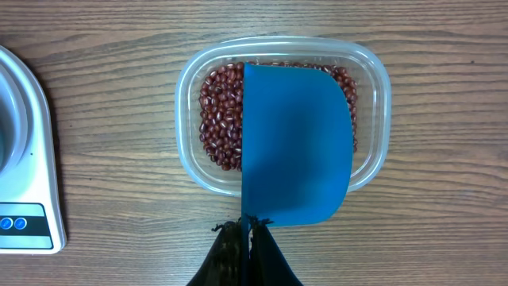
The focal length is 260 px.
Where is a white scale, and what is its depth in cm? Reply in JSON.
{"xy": [32, 231], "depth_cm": 26.6}
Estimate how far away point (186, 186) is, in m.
0.275
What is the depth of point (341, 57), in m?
0.192
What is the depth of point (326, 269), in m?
0.289
